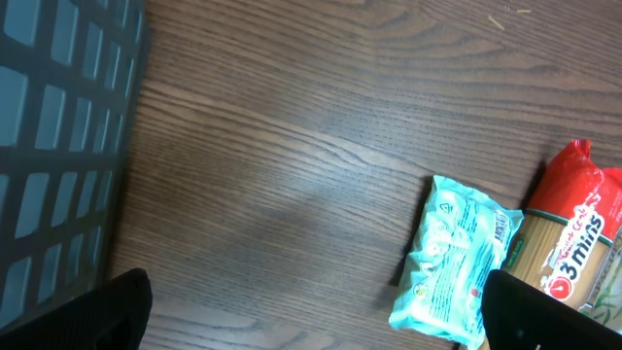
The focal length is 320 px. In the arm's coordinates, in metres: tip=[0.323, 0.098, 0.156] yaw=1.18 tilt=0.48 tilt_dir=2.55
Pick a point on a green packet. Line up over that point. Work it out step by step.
Green packet: at (467, 227)
Spot straight below the gripper: (290, 218)
Gap right in the image ≈ 0.140 m
Gap up in the image ≈ -0.003 m
Image right, in the arm's axes = (cos(yaw), sin(yaw)) = (cos(1.18), sin(1.18)) = (0.381, 0.925)
Image up, in the arm's axes = (-sin(yaw), cos(yaw)) = (-0.925, 0.381)
Move = gap right × image right + gap up × image up = 0.140 × (0.381, 0.925) + (-0.003) × (-0.925, 0.381) = (0.056, 0.128) m
New position = tip + move = (0.323, 0.098) + (0.056, 0.128) = (0.379, 0.226) m
Length of the move = √(0.056² + 0.128²) = 0.140 m
Lined up before moving (within 0.02 m)? 0.140 ≥ 0.02, so no
